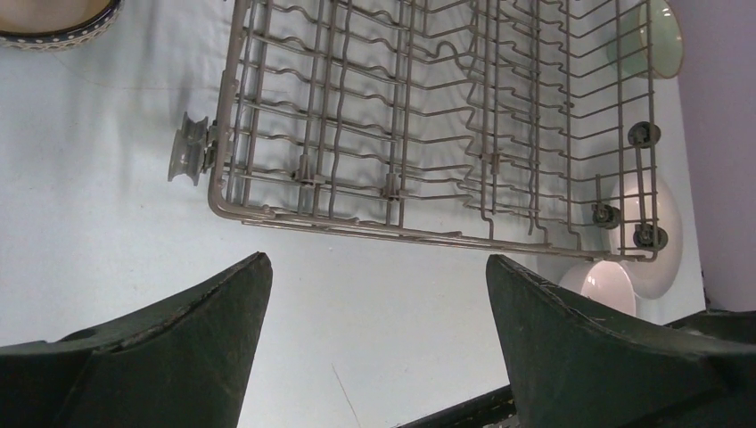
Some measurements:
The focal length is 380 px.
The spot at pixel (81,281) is zero centimetres above the table.
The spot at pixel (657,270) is three centimetres above the table.
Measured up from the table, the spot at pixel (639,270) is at two centimetres.
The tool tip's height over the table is nineteen centimetres.
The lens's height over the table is thirty-two centimetres.
